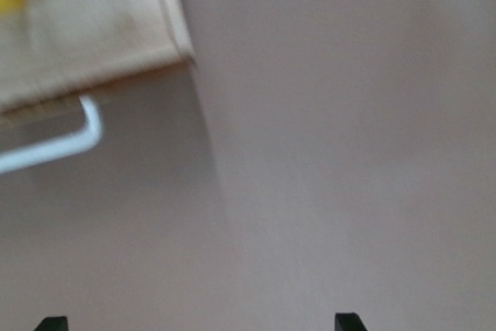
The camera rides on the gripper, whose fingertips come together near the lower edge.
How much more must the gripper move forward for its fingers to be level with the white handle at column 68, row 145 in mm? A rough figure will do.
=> 298 millimeters
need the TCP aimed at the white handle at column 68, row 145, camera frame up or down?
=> Up
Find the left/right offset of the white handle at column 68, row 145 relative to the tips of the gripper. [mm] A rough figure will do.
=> Left: 152 millimeters
